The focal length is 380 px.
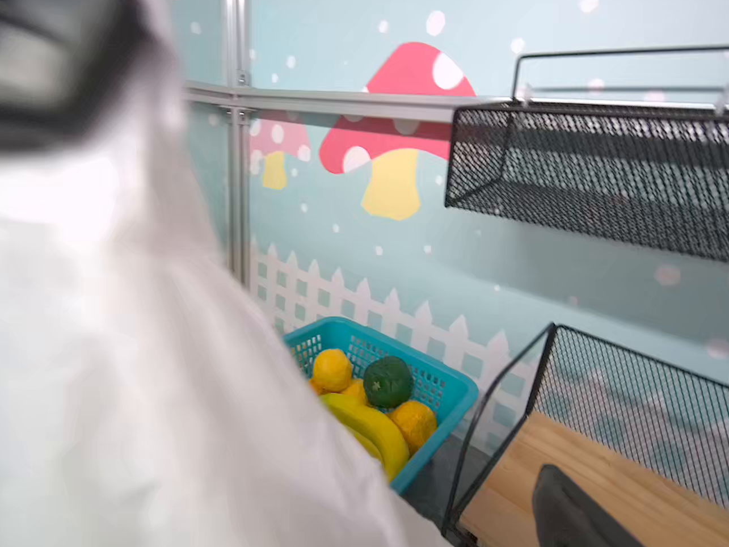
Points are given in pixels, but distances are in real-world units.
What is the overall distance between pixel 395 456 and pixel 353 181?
0.400 m

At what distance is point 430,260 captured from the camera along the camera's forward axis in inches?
22.83

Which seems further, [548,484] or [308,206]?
[308,206]

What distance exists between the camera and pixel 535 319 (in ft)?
1.646

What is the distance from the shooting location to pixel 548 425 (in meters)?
0.338

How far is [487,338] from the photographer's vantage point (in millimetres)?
546

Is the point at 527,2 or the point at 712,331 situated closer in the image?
the point at 712,331

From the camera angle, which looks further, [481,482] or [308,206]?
[308,206]

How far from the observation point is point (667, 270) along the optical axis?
0.409m

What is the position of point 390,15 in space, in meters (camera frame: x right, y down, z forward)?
(0.036, -0.344, 0.546)

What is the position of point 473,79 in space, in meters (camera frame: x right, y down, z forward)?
(0.141, -0.234, 0.496)

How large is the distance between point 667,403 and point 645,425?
0.037m

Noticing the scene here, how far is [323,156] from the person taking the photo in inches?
26.27

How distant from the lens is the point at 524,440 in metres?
0.320

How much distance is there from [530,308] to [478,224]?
12.6 cm

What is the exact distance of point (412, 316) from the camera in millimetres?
617

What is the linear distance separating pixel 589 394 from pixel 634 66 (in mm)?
351

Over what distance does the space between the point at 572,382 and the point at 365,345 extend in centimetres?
28.7

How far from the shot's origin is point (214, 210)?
2.550 feet

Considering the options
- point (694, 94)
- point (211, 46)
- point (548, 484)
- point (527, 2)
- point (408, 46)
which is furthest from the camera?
point (211, 46)

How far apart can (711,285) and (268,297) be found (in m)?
0.716

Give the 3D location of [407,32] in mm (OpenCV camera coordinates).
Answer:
(59, -315, 535)

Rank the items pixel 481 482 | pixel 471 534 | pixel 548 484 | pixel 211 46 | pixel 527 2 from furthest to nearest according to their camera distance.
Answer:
pixel 211 46, pixel 527 2, pixel 481 482, pixel 471 534, pixel 548 484
